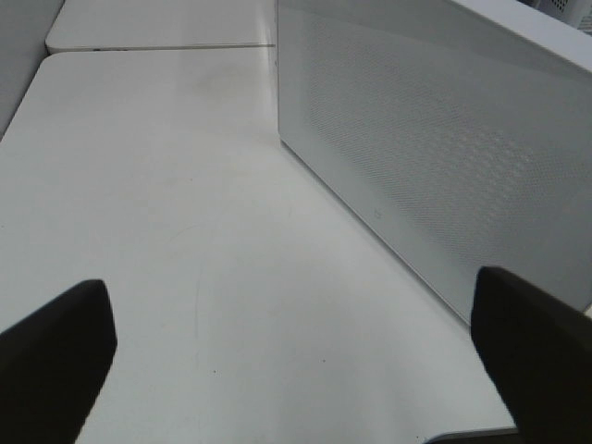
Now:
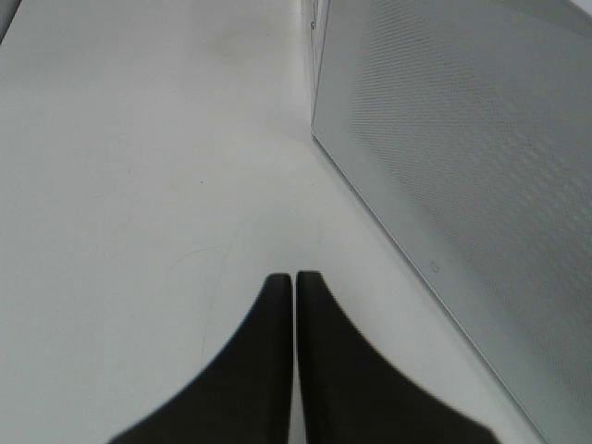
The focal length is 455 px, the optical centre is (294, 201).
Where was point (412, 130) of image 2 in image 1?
[344, 105]
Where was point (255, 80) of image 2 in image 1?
[232, 106]
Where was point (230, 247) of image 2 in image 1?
[216, 223]
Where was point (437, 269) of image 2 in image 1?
[380, 218]
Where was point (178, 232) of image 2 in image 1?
[172, 215]
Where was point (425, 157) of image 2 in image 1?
[355, 123]
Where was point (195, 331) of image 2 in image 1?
[189, 283]
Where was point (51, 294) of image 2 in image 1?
[69, 264]
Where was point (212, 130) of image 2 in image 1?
[198, 143]
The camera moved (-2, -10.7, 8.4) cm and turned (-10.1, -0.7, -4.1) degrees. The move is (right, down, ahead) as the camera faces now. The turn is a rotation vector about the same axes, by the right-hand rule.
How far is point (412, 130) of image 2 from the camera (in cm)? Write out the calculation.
In image 1: (344, 105)
Lens distortion: small
Without the rotation = (344, 105) rotated by (10.1, 0.7, 4.1) degrees = (363, 21)
Disparity in y = 21 - 130 = -109 px
Pixels from centre = 21 - 201 = -180 px
Depth = (focal length * move down - pixels from centre * move ahead) / disparity = (455 * (-10.7) - (-180) * 8.4) / (-109) = (-4868.5 - (-1512)) / (-109) = -3356.5 / (-109) = 30.8 cm
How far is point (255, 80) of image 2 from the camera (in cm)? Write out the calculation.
In image 1: (232, 106)
Lens distortion: small
Without the rotation = (232, 106) rotated by (10.1, 0.7, 4.1) degrees = (245, 14)
Disparity in y = 14 - 80 = -66 px
Pixels from centre = 14 - 201 = -187 px
Depth = (focal length * move down - pixels from centre * move ahead) / disparity = (455 * (-10.7) - (-187) * 8.4) / (-66) = (-4868.5 - (-1570.8)) / (-66) = -3297.7 / (-66) = 50.0 cm
